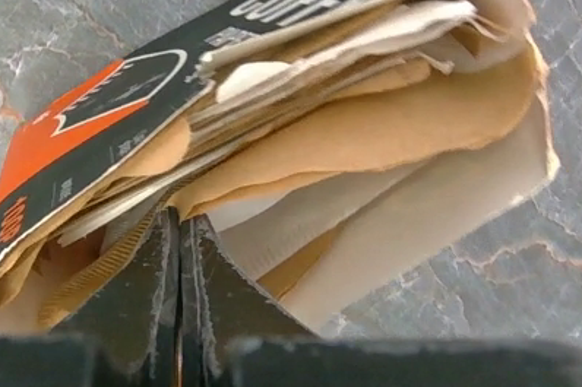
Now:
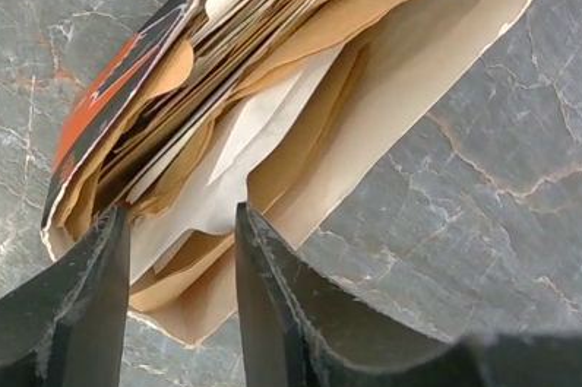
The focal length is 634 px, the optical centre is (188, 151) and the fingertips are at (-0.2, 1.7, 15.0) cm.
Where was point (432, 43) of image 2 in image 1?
[435, 176]
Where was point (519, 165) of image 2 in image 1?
[481, 235]
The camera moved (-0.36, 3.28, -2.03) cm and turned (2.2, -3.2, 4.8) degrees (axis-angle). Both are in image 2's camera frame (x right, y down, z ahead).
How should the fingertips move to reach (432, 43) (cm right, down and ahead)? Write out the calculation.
Match in image 1: (435, 176)
Lens distortion: small
With the camera's turn undone = (435, 176) rotated by (-2.2, 3.2, -4.8) degrees = (479, 178)
Parallax in y = 178 - 43 = 135 px
Pixels from centre = 178 - 151 = 27 px
Depth = (focal length * move down - pixels from centre * move ahead) / parallax = (634 * 3.28 - 27 * (-2.03)) / 135 = (2079.52 - (-54.81)) / 135 = 2134.33 / 135 = 15.8 cm
Right of the camera = (x - centre x) * depth / focal length = (432 - 188) * 15.8 / 634 = 6.1 cm
Down from the camera = (y - centre y) * depth / focal length = (43 - 151) * 15.8 / 634 = -2.7 cm
From the fingertips = (right, down, depth) - fingertips = (6.1, -2.7, 15.8) - (-0.2, 1.7, 15.0) = (6.3, -4.4, 0.8) cm
Between the fingers? no
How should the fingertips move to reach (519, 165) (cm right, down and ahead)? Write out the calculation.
Match in image 1: (481, 235)
Lens distortion: small
With the camera's turn undone = (481, 235) rotated by (-2.2, 3.2, -4.8) degrees = (534, 235)
Parallax in y = 235 - 165 = 70 px
Pixels from centre = 235 - 151 = 84 px
Depth = (focal length * move down - pixels from centre * move ahead) / parallax = (634 * 3.28 - 84 * (-2.03)) / 70 = (2079.52 - (-170.52)) / 70 = 2250.04 / 70 = 32.1 cm
Right of the camera = (x - centre x) * depth / focal length = (519 - 188) * 32.1 / 634 = 16.8 cm
Down from the camera = (y - centre y) * depth / focal length = (165 - 151) * 32.1 / 634 = 0.7 cm
From the fingertips = (right, down, depth) - fingertips = (16.8, 0.7, 32.1) - (-0.2, 1.7, 15.0) = (17.0, -1.0, 17.1) cm
Between the fingers? no
